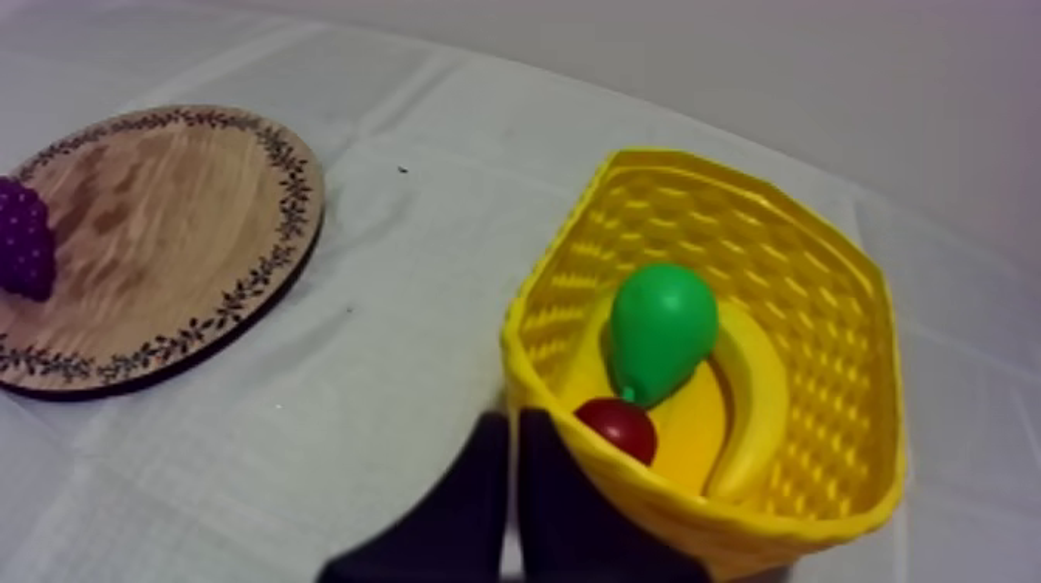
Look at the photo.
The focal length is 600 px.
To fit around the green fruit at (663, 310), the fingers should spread 5.9 cm.
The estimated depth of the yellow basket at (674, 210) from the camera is 34.9 cm.
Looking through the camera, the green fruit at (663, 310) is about 31.1 cm away.
